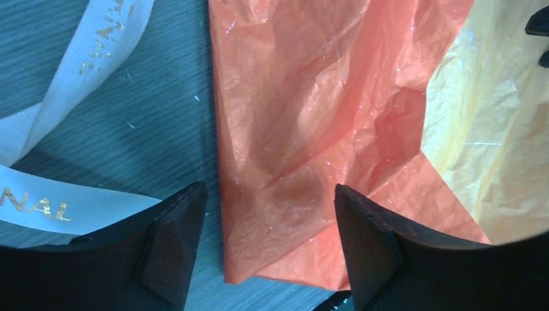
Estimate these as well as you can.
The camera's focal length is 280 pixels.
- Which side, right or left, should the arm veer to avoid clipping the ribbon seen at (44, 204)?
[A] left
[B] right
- B
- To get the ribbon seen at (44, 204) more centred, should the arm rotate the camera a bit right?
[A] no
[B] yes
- A
